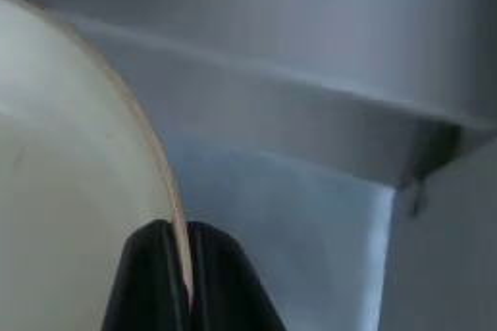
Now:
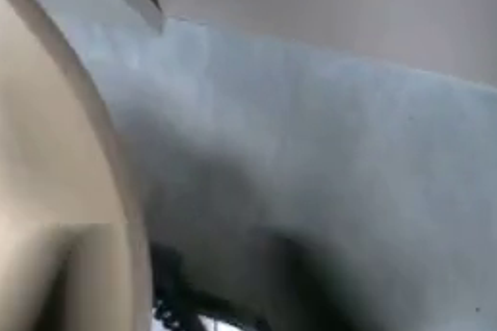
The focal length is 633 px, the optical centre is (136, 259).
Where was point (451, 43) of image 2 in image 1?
[278, 133]
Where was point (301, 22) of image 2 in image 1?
[181, 114]
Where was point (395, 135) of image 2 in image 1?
[256, 200]
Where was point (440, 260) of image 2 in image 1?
[289, 293]
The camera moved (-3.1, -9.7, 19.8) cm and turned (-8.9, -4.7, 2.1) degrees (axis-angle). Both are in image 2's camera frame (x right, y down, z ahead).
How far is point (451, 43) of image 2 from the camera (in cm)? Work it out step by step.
Match in image 1: (278, 133)
Lens distortion: small
With the camera's turn undone = (278, 133) rotated by (8.9, 4.7, -2.1) degrees = (335, 16)
Shift in x = 335 - 451 = -116 px
Pixels from centre = 335 - 136 = 199 px
Depth = (focal length · move right - pixels from centre · move ahead) / shift = (633 · (-3.1) - 199 · 19.8) / (-116) = (-1962.3 - 3940.2) / (-116) = -5902.5 / (-116) = 50.9 cm
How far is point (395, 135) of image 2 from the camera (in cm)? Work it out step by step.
Match in image 1: (256, 200)
Lens distortion: small
With the camera's turn undone = (256, 200) rotated by (8.9, 4.7, -2.1) degrees = (311, 91)
Shift in x = 311 - 395 = -84 px
Pixels from centre = 311 - 136 = 175 px
Depth = (focal length · move right - pixels from centre · move ahead) / shift = (633 · (-3.1) - 175 · 19.8) / (-84) = (-1962.3 - 3465) / (-84) = -5427.3 / (-84) = 64.6 cm
